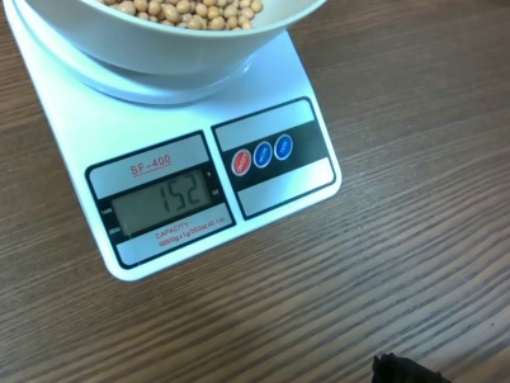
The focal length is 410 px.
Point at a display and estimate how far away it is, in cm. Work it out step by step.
Pixel: (176, 195)
Edge pixels: (118, 219), (206, 185)
Size in the image = sqrt((206 - 118)**2 + (219 - 185)**2) = 94 px
True size ~ 5.0 cm
Distance = focal length * true size / size in the image = 410 * 5.0 / 94 = 21.8 cm
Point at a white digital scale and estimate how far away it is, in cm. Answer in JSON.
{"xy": [199, 159], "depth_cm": 22.3}
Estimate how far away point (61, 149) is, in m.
0.20
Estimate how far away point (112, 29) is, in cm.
14.4
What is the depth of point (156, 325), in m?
0.22
